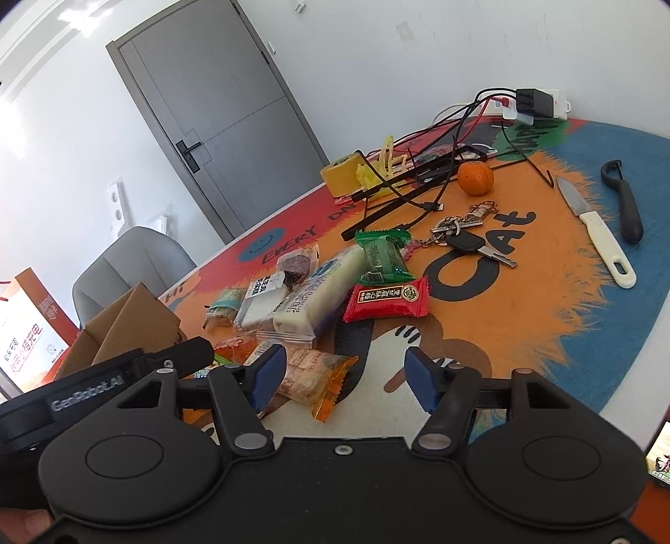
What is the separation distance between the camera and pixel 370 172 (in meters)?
0.423

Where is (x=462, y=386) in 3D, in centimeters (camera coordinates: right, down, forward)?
(3.3, 3.1, 7.9)

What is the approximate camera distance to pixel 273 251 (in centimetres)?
45.0

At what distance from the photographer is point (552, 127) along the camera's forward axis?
37.3 cm

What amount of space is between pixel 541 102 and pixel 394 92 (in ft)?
1.956

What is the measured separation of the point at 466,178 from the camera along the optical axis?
0.306 m

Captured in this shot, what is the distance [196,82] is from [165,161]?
0.518 metres

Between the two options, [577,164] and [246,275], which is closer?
[577,164]

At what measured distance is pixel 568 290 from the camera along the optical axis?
0.564 ft

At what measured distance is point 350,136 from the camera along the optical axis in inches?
53.98

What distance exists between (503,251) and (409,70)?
0.718m

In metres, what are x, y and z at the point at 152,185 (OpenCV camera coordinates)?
(-1.169, -0.556, 1.592)

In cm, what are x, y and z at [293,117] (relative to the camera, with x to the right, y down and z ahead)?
(-31.5, -99.3, 176.7)

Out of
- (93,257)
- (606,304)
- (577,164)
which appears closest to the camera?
(606,304)

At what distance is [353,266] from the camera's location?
0.884ft

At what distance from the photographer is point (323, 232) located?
423mm

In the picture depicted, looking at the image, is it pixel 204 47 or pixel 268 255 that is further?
pixel 204 47

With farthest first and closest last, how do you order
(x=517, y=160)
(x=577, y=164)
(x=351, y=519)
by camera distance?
(x=517, y=160) → (x=577, y=164) → (x=351, y=519)

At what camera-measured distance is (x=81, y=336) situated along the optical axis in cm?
31.1

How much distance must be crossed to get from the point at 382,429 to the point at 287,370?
0.252 feet

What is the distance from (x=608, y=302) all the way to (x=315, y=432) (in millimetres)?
207

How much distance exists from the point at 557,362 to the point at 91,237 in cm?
223.2

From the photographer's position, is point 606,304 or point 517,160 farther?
point 517,160
